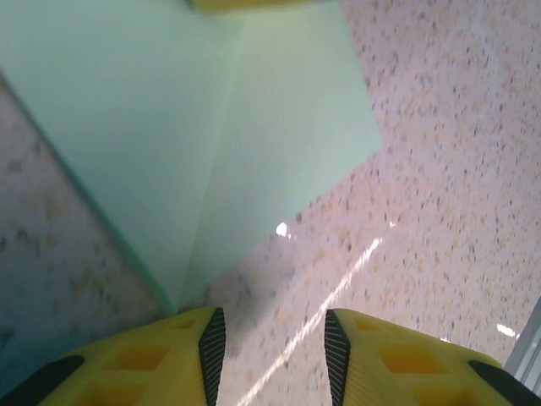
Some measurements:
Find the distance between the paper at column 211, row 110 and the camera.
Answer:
8.8 centimeters
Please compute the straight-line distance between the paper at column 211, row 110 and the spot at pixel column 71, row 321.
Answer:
6.1 centimeters
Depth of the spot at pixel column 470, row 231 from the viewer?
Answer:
17.1 centimeters
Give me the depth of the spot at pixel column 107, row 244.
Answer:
7.7 centimeters
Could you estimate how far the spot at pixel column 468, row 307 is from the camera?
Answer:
18.0 centimeters
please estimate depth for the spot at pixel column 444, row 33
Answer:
14.0 centimeters
